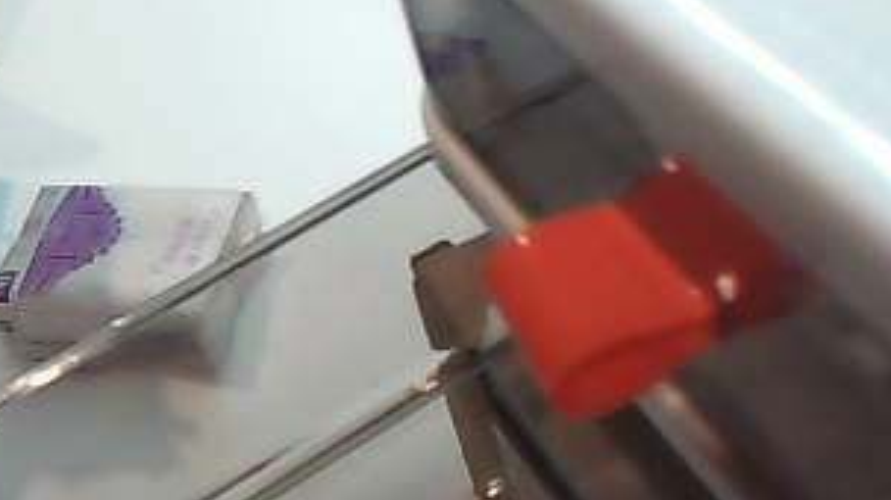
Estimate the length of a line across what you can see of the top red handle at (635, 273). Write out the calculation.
True span ≈ 1.6 cm
Opposite edges: (593, 205), (688, 360)
Apparent span = √((688 − 593)² + (360 − 205)²) = 182 px
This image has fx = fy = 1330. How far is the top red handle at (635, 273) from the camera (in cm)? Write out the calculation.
Depth = focal length × true span ÷ apparent span = 1330 × 1.6 ÷ 182 = 11.7 cm
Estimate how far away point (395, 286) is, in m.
0.41
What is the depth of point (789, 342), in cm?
10.9
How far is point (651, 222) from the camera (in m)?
0.12
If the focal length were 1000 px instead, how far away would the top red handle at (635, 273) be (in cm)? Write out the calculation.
Depth = focal length × true span ÷ apparent span = 1000 × 1.6 ÷ 182 = 8.8 cm
